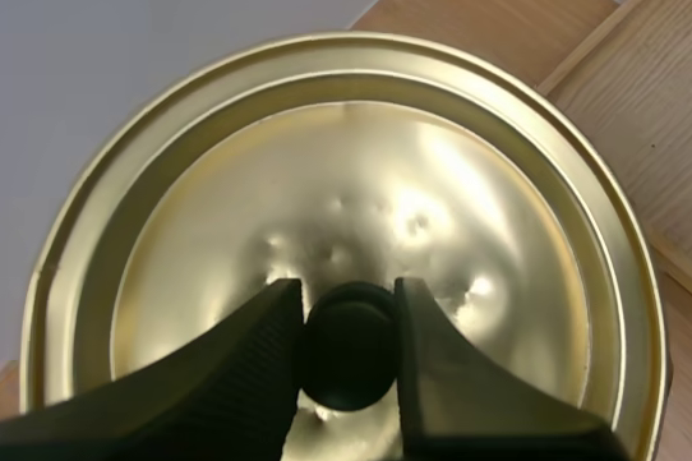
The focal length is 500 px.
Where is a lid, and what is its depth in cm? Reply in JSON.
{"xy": [330, 160], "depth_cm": 14.7}
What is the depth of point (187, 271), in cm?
14.2
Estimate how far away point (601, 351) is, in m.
0.14
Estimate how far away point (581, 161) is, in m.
0.14
